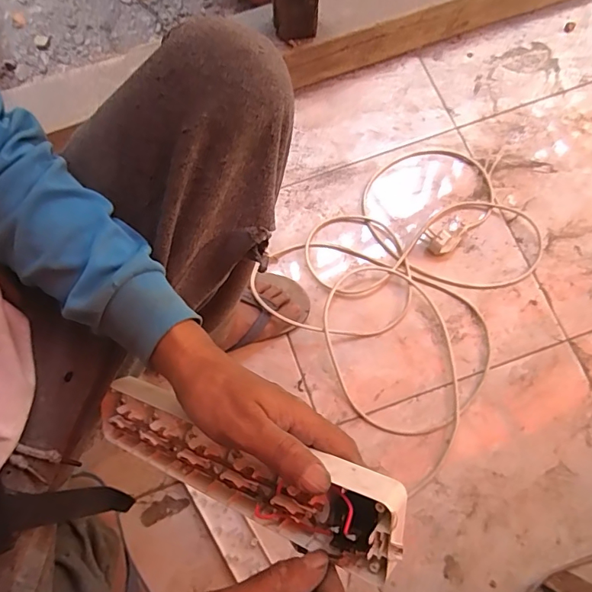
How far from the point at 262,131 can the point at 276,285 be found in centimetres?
38.8

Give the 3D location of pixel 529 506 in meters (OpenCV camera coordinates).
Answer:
(0.331, 0.301, 0.633)

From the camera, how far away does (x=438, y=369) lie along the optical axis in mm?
692

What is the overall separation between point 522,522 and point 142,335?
610mm

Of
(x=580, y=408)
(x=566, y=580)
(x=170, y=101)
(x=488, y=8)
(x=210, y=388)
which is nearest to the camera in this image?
(x=210, y=388)

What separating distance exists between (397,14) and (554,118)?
32.4 cm

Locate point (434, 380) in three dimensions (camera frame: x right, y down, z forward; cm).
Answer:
(21.1, 13.1, 68.8)

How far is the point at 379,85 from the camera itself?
85.2cm

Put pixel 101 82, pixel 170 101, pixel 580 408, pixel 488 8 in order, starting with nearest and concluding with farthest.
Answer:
pixel 170 101 → pixel 580 408 → pixel 101 82 → pixel 488 8

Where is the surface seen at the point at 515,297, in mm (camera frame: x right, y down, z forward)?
(348, 5, 726)

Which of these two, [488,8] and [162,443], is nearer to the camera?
[162,443]

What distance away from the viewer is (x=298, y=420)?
0.29 metres

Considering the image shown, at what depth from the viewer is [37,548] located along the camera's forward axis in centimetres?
37.3

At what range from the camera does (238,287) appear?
0.55 meters

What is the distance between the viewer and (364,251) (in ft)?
2.45

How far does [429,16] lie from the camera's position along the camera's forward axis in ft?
2.65

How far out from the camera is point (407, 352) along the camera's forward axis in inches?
27.63

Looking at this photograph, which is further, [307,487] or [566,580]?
[566,580]

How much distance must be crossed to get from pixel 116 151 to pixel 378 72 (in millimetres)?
655

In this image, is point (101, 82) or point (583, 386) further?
point (101, 82)

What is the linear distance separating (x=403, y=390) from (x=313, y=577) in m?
0.46

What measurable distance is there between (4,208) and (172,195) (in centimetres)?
11.5

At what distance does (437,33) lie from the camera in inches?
33.20
